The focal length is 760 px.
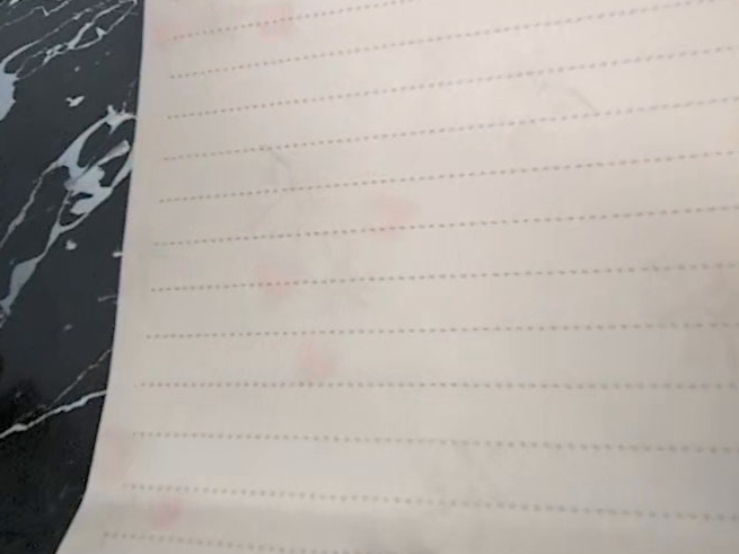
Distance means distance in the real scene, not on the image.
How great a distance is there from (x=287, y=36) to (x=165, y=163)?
0.127 ft

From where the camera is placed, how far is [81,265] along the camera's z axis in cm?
16.0

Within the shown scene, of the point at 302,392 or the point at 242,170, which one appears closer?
the point at 302,392

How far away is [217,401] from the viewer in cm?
13.1

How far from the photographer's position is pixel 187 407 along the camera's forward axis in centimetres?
13.3

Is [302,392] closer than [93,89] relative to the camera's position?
Yes

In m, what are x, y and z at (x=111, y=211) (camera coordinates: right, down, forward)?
(-0.058, -0.014, 0.167)

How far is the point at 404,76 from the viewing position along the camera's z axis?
0.15 meters

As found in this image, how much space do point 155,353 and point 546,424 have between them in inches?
2.78

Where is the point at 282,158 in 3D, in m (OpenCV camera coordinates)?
(-0.018, -0.023, 0.155)

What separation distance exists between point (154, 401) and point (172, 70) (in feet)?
0.27

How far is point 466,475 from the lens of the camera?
113 mm

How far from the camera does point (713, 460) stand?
0.11 metres

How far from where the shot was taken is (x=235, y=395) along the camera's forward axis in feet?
0.43

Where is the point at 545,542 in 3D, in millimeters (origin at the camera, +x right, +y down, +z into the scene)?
(23, 32, 106)

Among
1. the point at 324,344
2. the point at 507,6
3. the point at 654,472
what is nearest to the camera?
the point at 654,472

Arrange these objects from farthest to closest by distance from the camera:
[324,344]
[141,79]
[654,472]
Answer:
[141,79], [324,344], [654,472]

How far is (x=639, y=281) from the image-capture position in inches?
4.71

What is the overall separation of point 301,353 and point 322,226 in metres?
0.02

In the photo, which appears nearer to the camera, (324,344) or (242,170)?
(324,344)

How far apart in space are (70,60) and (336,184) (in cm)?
10.9

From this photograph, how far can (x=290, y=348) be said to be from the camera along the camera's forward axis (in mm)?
132
